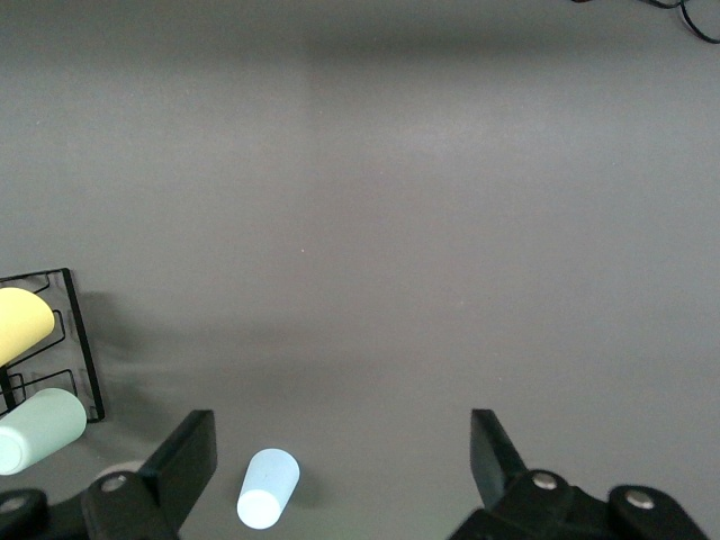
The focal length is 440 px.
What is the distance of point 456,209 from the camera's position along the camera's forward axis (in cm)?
56.5

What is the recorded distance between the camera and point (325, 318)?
598 mm

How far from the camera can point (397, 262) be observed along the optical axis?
580 mm

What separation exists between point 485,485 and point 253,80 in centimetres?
54.4

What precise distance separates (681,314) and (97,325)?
80.4 cm

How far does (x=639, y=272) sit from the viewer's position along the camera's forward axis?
0.572 metres

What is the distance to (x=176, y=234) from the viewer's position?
0.584 meters

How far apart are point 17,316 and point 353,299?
398 mm

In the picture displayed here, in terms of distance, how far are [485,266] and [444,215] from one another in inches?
3.42

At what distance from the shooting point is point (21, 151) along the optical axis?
571 millimetres

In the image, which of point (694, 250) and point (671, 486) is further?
point (671, 486)

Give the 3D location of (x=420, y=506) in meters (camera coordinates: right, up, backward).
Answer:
(0.085, -0.350, -0.643)

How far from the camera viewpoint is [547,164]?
55.2 cm

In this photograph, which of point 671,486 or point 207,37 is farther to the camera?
point 671,486

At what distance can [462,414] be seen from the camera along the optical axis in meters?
0.615

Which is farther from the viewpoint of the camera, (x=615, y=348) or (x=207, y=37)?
(x=615, y=348)

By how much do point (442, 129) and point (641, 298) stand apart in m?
0.349

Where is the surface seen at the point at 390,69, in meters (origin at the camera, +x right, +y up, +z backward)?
(0.035, 0.251, -0.538)

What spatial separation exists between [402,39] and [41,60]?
1.505 feet

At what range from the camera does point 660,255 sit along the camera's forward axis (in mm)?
567

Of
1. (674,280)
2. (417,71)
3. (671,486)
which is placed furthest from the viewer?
(671,486)

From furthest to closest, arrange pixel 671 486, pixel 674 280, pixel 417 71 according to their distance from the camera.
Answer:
pixel 671 486
pixel 674 280
pixel 417 71

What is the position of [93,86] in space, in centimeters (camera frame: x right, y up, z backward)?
(-34.5, 23.8, -55.3)
